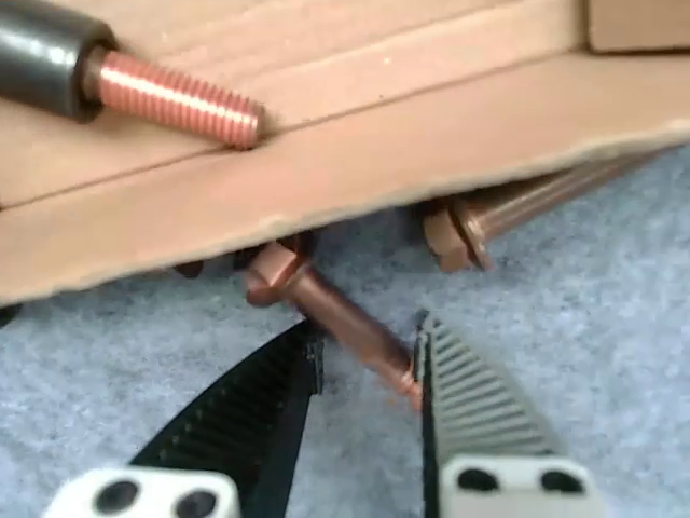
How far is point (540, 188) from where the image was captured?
9.7 centimetres

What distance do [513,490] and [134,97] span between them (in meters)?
0.093

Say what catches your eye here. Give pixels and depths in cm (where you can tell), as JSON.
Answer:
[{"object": "grey carpet", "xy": [604, 324], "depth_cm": 11.4}, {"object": "copper bolt", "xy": [347, 319], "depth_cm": 11.3}, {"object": "cardboard box", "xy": [377, 139]}]

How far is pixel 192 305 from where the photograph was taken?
118 mm

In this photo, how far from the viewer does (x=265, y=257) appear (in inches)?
4.25

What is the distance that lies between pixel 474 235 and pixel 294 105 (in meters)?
0.045

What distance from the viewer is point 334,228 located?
0.106 meters

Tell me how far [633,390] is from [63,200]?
142 millimetres

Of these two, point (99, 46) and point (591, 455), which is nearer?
point (99, 46)

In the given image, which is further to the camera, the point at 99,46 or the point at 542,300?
the point at 542,300

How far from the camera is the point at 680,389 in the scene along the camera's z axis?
122mm

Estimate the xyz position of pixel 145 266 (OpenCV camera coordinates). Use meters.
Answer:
(-0.028, 0.001, 0.069)

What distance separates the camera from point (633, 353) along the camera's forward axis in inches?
4.62

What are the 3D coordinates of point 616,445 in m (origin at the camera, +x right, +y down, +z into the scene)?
(0.073, 0.050, 0.132)

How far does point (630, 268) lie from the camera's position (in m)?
0.107

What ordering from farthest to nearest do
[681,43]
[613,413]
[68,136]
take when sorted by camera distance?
[613,413]
[68,136]
[681,43]

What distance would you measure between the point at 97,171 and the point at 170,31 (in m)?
0.034

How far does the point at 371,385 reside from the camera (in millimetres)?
127
